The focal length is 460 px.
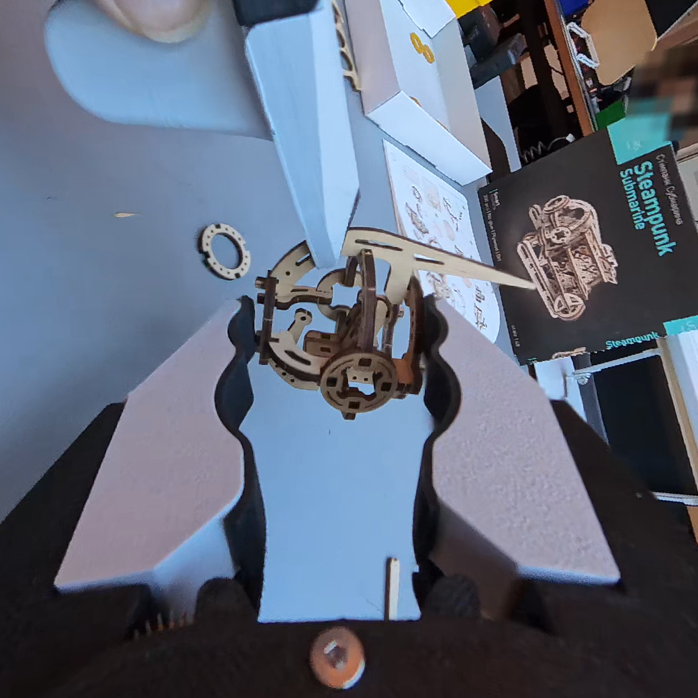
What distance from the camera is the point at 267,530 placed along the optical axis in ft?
0.628

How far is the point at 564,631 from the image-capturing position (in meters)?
0.057

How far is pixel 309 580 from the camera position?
202 mm

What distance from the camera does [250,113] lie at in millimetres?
97

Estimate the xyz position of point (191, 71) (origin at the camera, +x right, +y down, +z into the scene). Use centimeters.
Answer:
(-3.2, -5.7, 9.2)

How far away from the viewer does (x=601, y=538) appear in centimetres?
6.7

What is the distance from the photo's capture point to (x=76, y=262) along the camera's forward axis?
0.154 meters

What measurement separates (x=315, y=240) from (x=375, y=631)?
0.297 ft

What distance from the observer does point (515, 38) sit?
588mm

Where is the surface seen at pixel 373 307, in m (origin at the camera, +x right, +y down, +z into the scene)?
(0.007, -0.012, 0.124)

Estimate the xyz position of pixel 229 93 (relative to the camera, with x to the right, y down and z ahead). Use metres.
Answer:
(-0.025, -0.054, 0.095)

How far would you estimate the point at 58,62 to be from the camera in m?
0.092

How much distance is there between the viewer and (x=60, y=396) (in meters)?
0.142
